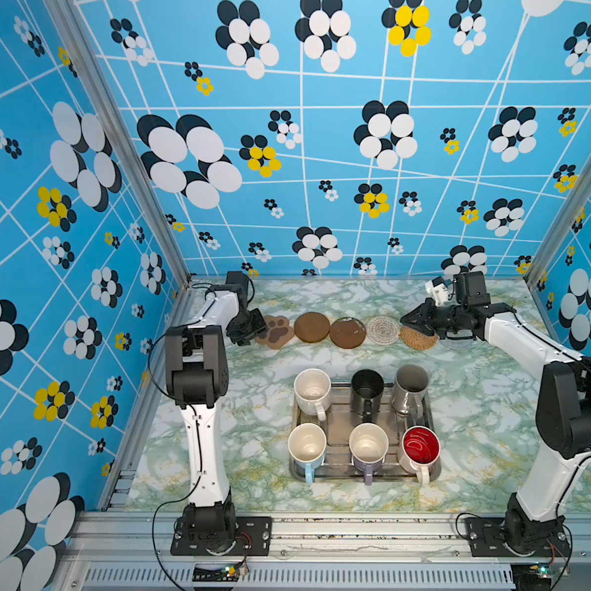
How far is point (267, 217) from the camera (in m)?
1.09
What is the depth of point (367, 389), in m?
0.94
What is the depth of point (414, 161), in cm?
95.8
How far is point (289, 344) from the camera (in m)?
1.07
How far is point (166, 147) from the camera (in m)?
0.92
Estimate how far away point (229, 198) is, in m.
1.05
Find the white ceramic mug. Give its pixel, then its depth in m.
(313, 385), 0.939 m
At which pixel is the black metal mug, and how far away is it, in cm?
(366, 388), 94.0 cm
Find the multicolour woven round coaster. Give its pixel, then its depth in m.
(381, 330), 1.084 m
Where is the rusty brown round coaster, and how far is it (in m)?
(345, 332), 1.085 m
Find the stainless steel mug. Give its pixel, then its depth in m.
(410, 380), 0.880 m
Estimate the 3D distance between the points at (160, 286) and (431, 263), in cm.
87.9
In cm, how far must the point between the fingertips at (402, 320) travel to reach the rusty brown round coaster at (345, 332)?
21.4
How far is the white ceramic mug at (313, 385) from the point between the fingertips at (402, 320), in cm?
28.4
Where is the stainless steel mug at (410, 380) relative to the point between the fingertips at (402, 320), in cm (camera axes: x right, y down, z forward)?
1.2, 14.4, -4.8
